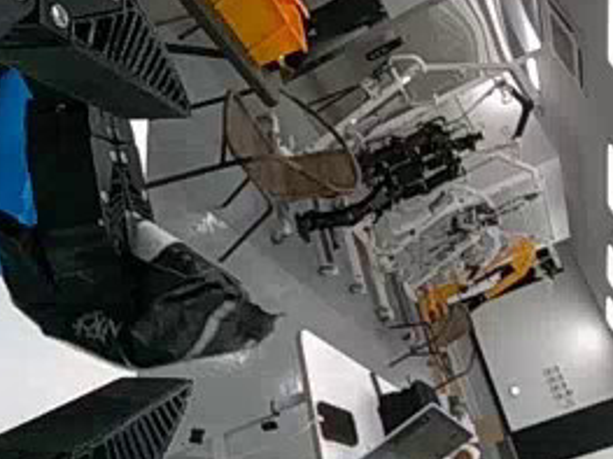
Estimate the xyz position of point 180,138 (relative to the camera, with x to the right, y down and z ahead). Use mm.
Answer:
(-625, -460, 2681)

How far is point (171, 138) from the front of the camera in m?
2.611

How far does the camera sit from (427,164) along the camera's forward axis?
10.585 feet

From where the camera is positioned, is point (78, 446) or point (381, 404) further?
point (381, 404)

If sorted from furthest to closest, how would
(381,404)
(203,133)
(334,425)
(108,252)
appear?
1. (203,133)
2. (381,404)
3. (334,425)
4. (108,252)

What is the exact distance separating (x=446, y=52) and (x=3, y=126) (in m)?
5.418

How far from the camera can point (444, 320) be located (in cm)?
459.4

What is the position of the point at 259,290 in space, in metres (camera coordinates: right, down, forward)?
(-0.230, 0.313, 2.651)

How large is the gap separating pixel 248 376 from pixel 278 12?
1515 millimetres

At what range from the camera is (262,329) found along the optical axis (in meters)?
0.252

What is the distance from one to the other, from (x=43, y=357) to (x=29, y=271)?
0.296 metres

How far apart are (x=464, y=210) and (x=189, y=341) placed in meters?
4.186

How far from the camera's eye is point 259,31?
1457mm

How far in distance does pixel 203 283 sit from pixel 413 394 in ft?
4.178

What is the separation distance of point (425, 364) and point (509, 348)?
2914 mm

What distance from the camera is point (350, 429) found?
1135 millimetres

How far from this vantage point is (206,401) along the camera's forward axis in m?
1.944

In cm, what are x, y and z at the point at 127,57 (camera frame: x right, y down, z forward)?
(-4.9, -4.8, 14.9)

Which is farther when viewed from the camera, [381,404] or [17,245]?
[381,404]

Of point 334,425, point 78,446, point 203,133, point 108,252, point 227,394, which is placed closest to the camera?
point 78,446

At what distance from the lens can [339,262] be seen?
3.969 metres

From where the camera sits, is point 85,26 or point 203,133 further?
point 203,133

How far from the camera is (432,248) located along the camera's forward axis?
5.310m
